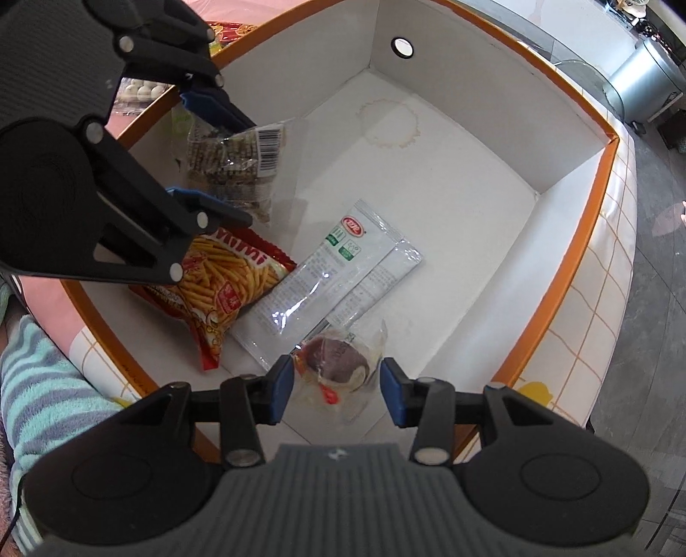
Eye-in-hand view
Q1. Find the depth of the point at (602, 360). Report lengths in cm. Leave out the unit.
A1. 22.6

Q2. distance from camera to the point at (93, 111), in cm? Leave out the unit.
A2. 7.0

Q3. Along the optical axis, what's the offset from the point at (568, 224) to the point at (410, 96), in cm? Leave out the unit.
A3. 10.6

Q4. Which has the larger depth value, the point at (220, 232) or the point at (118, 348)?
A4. point at (220, 232)

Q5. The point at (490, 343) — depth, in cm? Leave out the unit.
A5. 15.2

